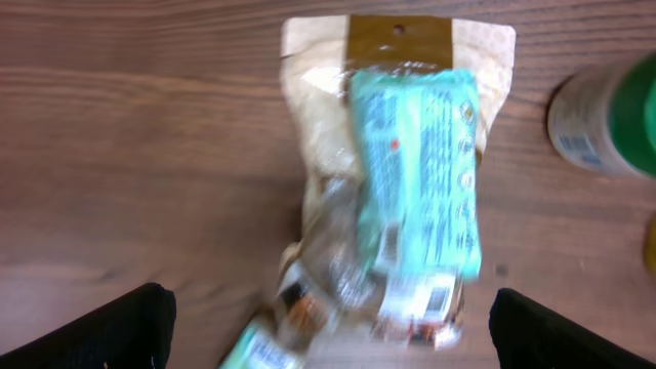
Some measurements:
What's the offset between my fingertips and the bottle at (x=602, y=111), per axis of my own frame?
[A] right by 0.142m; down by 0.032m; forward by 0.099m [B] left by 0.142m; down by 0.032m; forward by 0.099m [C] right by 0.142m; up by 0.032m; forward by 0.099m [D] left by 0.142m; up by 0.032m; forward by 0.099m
[C] right by 0.142m; up by 0.032m; forward by 0.099m
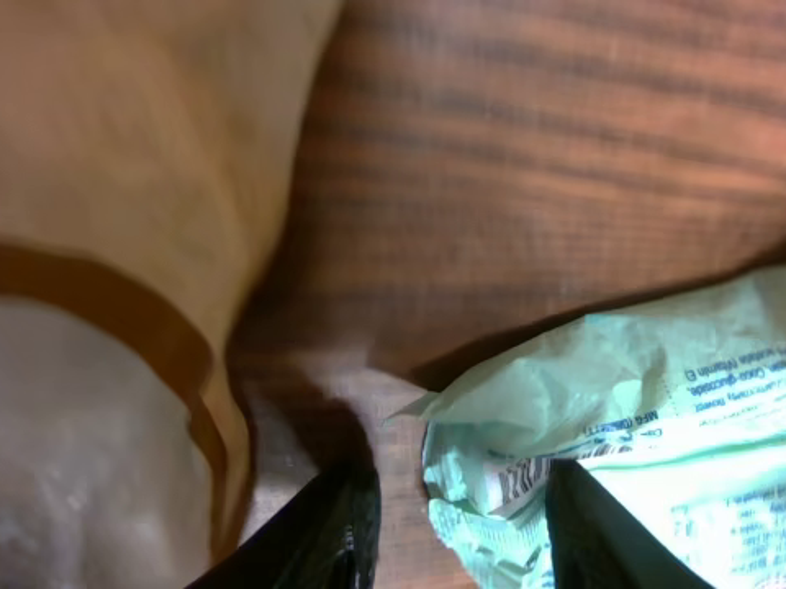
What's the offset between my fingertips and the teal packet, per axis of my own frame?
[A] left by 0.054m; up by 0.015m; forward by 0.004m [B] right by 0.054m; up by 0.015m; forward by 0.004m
[B] right by 0.054m; up by 0.015m; forward by 0.004m
